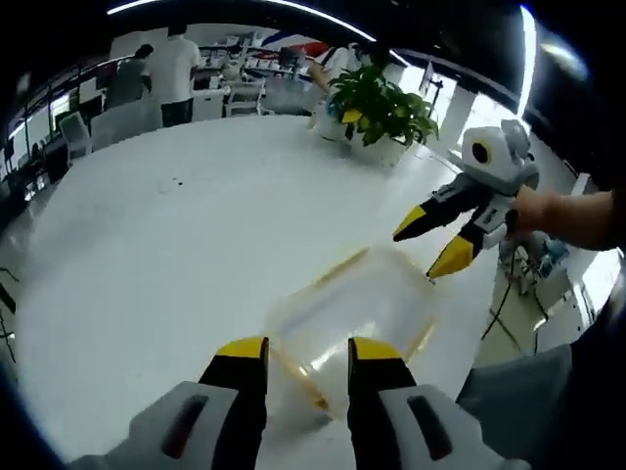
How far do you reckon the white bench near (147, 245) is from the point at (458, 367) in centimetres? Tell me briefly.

Best guess: 49.9 cm.

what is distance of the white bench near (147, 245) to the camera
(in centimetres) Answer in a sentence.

The camera is 25.6 cm from the white bench near (147, 245).

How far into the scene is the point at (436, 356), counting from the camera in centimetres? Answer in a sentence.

The depth is 20.6 cm.

